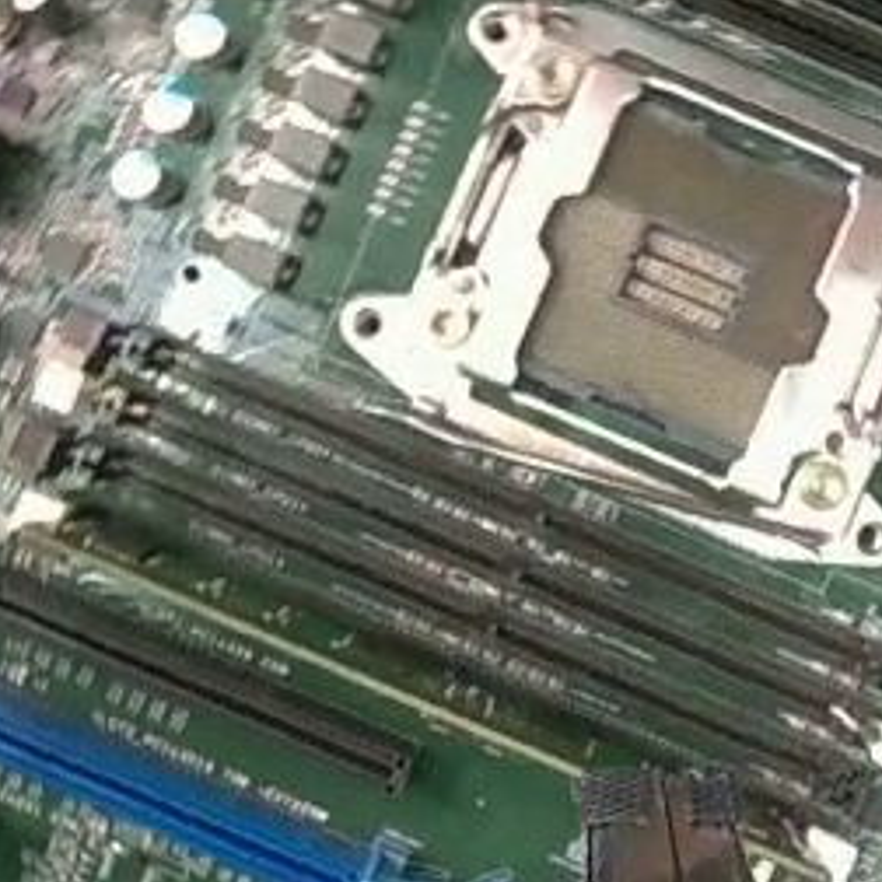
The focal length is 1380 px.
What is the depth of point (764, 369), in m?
0.237
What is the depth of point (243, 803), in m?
0.235
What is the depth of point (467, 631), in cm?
23.7
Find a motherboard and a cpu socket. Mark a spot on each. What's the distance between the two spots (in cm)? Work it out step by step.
Motherboard: at (505, 264), depth ≈ 23.5 cm
Cpu socket: at (677, 299), depth ≈ 23.9 cm
Difference in the image plane ≈ 3.0 cm
Depth difference = 23.9 − 23.5 = 0.4 cm
Straight-line distance = √(difference in the image plane² + depth difference²) = √(3.0² + 0.4²) = 3.0 cm
